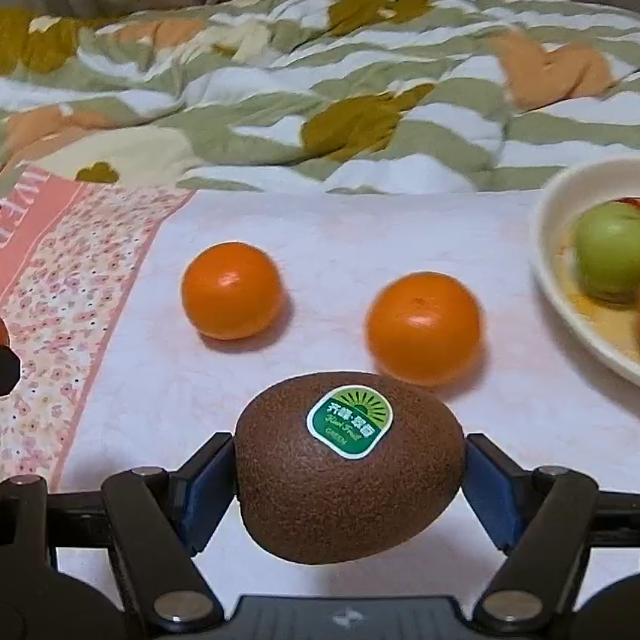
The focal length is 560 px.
In the real world, how wide is the brown kiwi at (x=350, y=473)? Tell me briefly.
Looks like 0.053m.
Which is farther out, the rumpled green-striped quilt at (x=339, y=75) or the white oval bowl at (x=553, y=203)? Answer in a sentence.
The rumpled green-striped quilt sits farther back.
